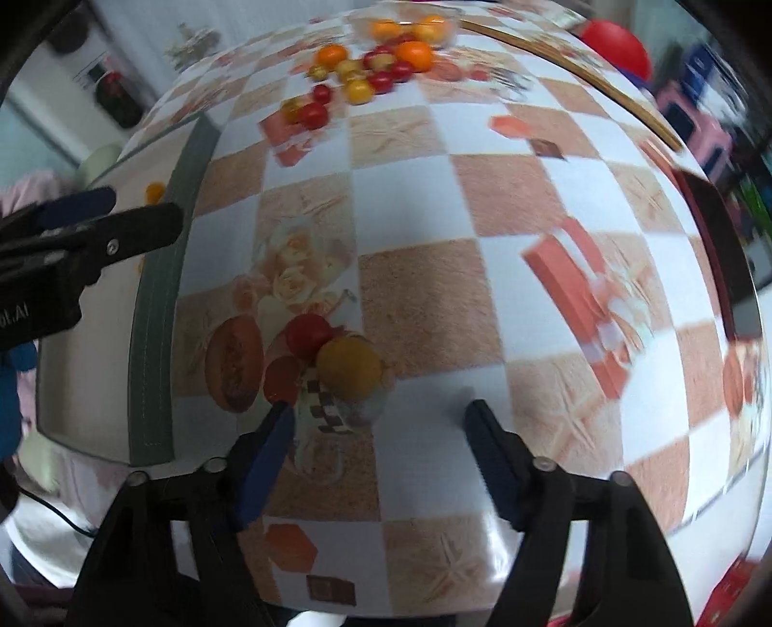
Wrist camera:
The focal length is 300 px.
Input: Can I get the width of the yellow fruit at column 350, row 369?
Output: 3 cm
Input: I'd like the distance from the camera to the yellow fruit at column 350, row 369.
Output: 12 cm
